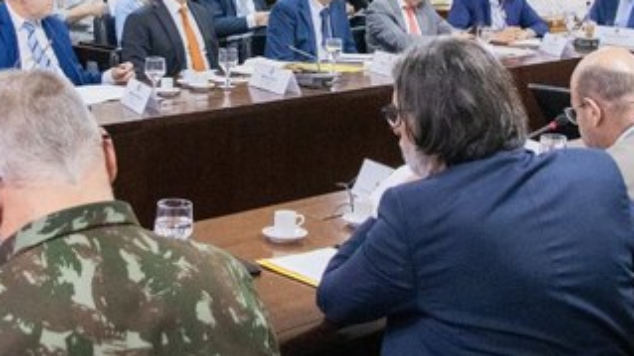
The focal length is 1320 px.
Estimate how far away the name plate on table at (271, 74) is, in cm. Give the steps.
Edges: (250, 73), (299, 87)
Real size ~ 21.2 cm
Size in the image = sqrt((299 - 250)**2 + (87 - 73)**2) = 51 px
Depth = focal length * real size / size in the image = 1320 * 21.2 / 51 = 548.7 cm
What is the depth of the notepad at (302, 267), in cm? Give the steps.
Edges: (258, 264), (336, 250)
Real size ~ 16.9 cm
Size in the image = sqrt((336 - 258)**2 + (264 - 250)**2) = 79 px
Depth = focal length * real size / size in the image = 1320 * 16.9 / 79 = 282.4 cm
